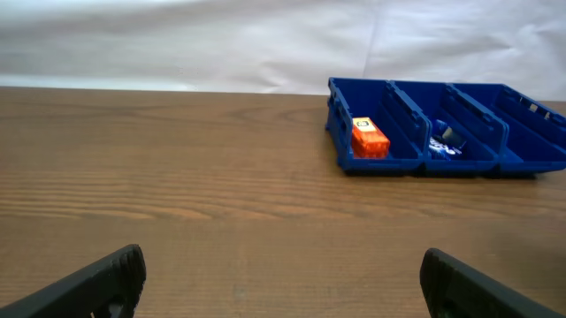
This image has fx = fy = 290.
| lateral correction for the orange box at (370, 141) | right |
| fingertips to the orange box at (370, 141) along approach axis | 281 millimeters |
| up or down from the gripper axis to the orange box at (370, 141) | down |
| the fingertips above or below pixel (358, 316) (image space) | above |
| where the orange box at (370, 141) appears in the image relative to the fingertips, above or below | above |
